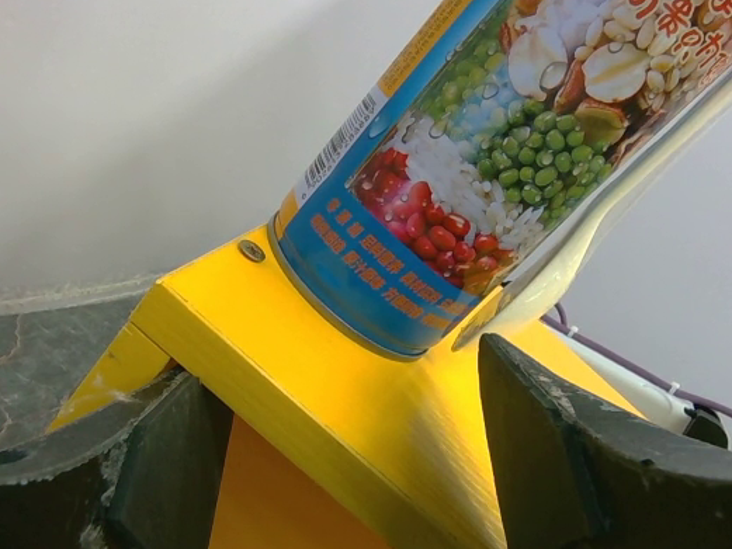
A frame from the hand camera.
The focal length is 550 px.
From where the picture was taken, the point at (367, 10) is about 57.3 cm away.
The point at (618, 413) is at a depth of 9.2 cm.
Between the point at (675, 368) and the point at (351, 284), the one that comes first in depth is the point at (351, 284).
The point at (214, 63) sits 47.1 cm from the camera.
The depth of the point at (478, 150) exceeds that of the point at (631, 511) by 5.9 cm.
